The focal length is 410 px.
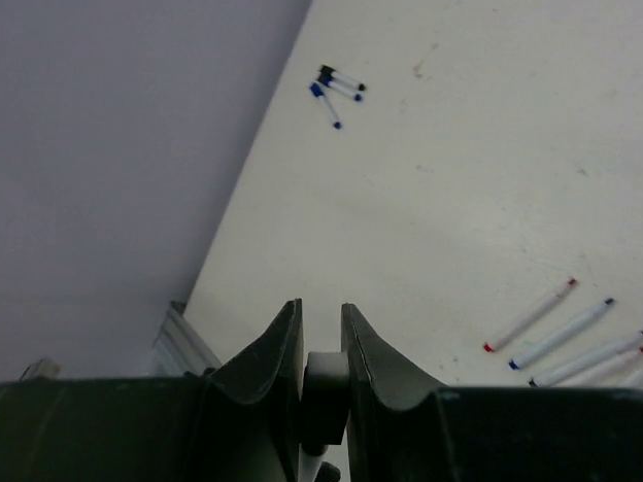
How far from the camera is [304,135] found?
0.605m

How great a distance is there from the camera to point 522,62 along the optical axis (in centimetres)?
38.3

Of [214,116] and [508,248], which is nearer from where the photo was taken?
[508,248]

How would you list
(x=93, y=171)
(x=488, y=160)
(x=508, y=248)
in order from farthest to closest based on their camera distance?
(x=93, y=171)
(x=488, y=160)
(x=508, y=248)

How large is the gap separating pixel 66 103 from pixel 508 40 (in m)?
0.565

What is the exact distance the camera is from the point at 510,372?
0.318 m

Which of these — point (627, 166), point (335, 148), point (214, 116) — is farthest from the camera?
point (214, 116)

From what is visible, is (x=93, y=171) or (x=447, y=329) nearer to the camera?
(x=447, y=329)

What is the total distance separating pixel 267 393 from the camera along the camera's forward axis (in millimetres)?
70

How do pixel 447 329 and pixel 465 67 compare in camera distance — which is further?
pixel 465 67

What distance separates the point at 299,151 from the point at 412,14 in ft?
0.768

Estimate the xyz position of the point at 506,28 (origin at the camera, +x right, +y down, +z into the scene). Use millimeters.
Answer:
(188, -216, 406)

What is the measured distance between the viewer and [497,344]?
327 mm

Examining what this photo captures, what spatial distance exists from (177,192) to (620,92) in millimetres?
616

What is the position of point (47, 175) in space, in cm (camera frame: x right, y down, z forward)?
(-38.8, -9.3, 57.6)

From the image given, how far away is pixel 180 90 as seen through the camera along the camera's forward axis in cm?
64.8

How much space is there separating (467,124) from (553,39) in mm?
102

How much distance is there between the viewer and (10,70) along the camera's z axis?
51.8 cm

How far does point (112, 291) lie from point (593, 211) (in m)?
0.682

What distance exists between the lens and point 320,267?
0.505 m

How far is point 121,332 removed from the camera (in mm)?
711

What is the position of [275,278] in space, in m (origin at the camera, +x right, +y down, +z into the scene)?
(-0.063, 0.052, 0.563)

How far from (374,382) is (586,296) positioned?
286mm
